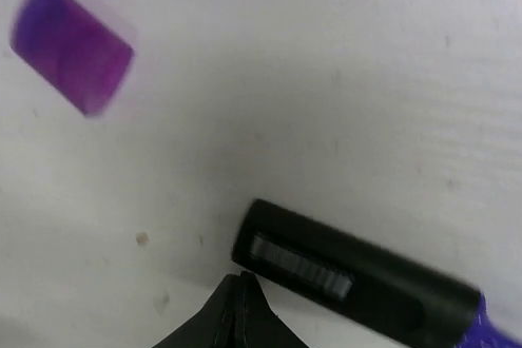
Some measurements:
By how much, and which way, is the purple cap @ (60, 40) off to the side of the gripper?
(1) left by 5.2 cm
(2) right by 5.2 cm
(1)
Along the approach direction, how far must the gripper still advance to reach the purple cap @ (60, 40)?
(1) 2.3 cm
(2) 3.8 cm
(2)
